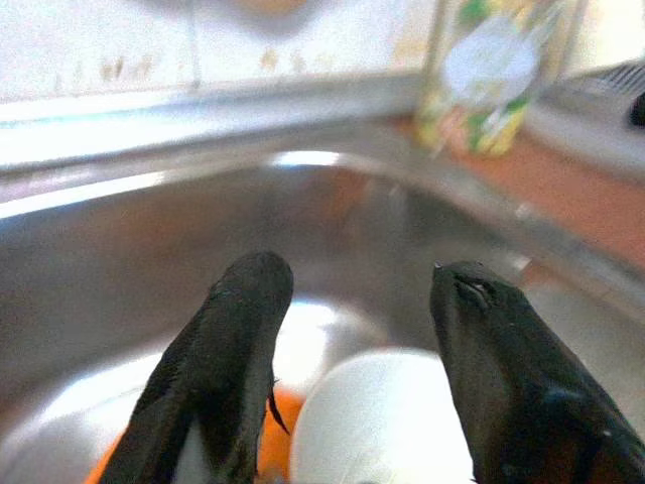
the spot at pixel (335, 345)-the spot at pixel (482, 71) closer to camera = the spot at pixel (482, 71)
the spot at pixel (542, 153)-the spot at pixel (532, 338) closer to camera = the spot at pixel (532, 338)
the spot at pixel (26, 51)-the spot at pixel (558, 176) closer to camera = the spot at pixel (26, 51)
camera depth of the spot at pixel (471, 216) = 9.9 inches
